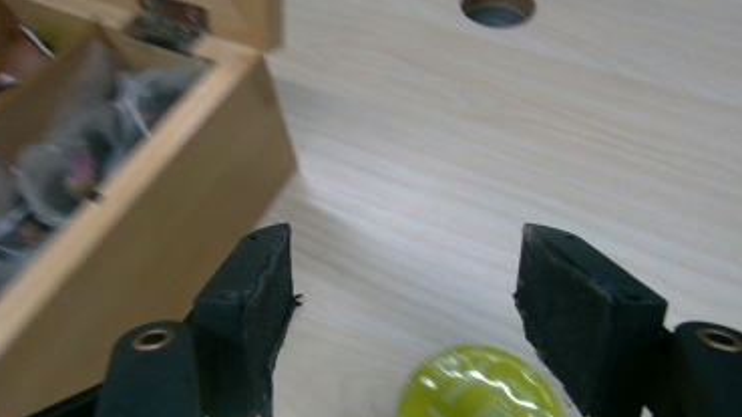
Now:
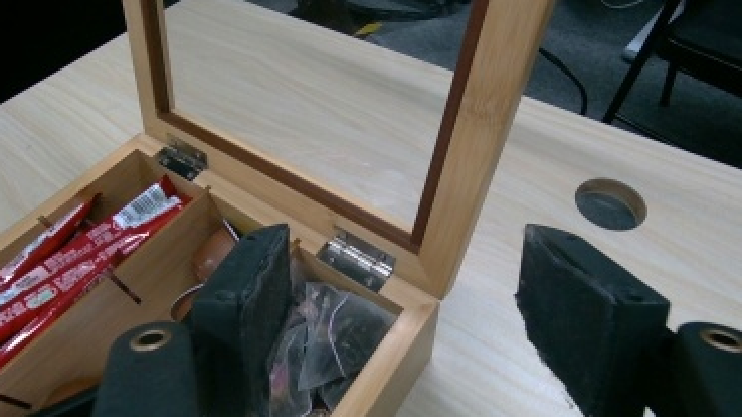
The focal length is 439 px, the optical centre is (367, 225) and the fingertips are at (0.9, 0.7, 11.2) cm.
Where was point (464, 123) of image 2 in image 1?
out of view
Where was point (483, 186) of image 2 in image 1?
out of view
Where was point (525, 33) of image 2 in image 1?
out of view
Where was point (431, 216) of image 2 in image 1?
out of view
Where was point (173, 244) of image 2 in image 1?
out of view
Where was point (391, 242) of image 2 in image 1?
out of view
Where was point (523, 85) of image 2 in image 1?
out of view
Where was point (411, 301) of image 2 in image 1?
[229, 55]
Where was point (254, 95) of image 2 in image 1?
out of view
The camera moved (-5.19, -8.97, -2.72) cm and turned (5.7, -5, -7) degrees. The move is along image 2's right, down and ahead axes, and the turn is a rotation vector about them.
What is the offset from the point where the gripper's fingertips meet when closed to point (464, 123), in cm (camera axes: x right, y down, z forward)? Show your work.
Match in image 1: out of view, so can't triangulate
Estimated depth: about 16.3 cm
Right of the camera = (x - centre x) * depth / focal length = (464 - 367) * 16.3 / 439 = 3.6 cm
Down from the camera = (y - centre y) * depth / focal length = (123 - 225) * 16.3 / 439 = -3.8 cm
From the fingertips = (right, down, depth) - fingertips = (3.6, -3.8, 16.3) - (0.9, 0.7, 11.2) = (2.7, -4.5, 5.1) cm
Between the fingers? no
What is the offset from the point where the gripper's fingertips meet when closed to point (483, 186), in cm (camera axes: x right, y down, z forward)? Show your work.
Match in image 1: out of view, so can't triangulate
Estimated depth: about 17.4 cm
Right of the camera = (x - centre x) * depth / focal length = (483 - 367) * 17.4 / 439 = 4.6 cm
Down from the camera = (y - centre y) * depth / focal length = (186 - 225) * 17.4 / 439 = -1.5 cm
From the fingertips = (right, down, depth) - fingertips = (4.6, -1.5, 17.4) - (0.9, 0.7, 11.2) = (3.7, -2.2, 6.2) cm
Between the fingers? no
